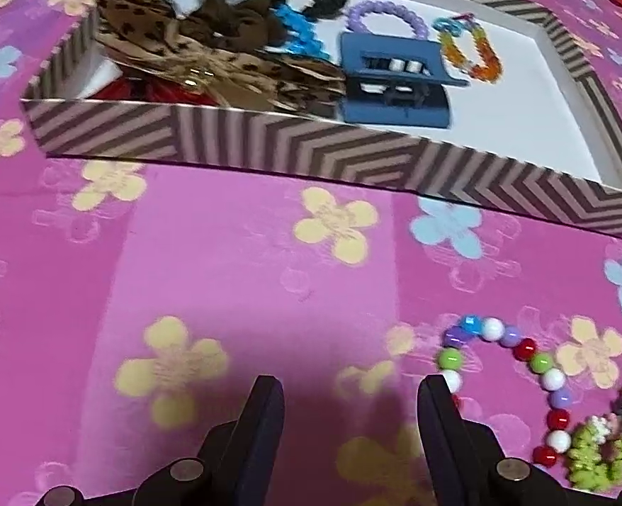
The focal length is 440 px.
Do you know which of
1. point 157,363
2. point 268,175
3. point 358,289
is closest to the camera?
point 157,363

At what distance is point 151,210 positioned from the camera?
182mm

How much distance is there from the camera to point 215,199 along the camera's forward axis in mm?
189

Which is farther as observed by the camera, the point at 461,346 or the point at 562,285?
the point at 562,285

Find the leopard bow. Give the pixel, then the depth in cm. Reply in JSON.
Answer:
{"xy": [204, 55], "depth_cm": 20.0}

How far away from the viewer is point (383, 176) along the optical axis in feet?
0.63

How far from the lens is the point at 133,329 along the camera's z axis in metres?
0.15

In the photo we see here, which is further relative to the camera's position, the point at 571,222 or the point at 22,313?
the point at 571,222

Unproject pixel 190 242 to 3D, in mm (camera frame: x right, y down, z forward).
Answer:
(-50, -5, 176)

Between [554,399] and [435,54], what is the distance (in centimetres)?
19.4

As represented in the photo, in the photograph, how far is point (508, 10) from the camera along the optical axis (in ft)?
1.00

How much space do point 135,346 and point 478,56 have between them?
0.29 meters

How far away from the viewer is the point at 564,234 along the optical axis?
0.672 ft

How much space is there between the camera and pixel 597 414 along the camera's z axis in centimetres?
15.3

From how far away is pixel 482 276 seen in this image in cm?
18.4

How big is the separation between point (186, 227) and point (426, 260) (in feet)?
0.34

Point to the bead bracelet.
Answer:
(501, 374)

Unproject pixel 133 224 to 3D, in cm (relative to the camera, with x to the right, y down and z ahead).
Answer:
(-7.7, -1.3, 17.7)
